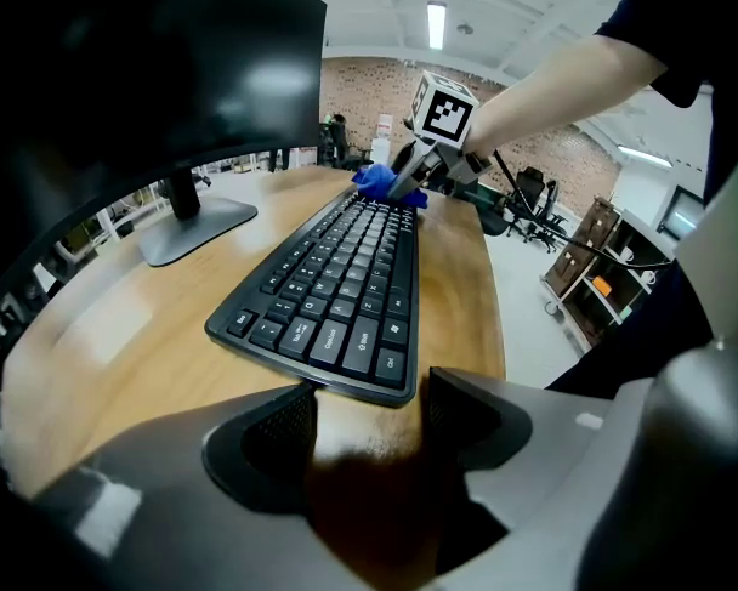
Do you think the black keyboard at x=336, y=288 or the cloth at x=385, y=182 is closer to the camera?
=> The black keyboard
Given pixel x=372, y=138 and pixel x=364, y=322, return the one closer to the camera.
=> Pixel x=364, y=322
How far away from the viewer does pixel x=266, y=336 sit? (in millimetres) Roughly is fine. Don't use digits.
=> Ninety-nine millimetres
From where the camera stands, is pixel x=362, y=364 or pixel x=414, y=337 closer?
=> Pixel x=362, y=364
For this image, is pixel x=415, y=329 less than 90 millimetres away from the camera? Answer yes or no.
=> No
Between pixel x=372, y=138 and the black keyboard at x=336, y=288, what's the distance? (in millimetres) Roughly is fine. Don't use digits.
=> Four thousand fifty-seven millimetres
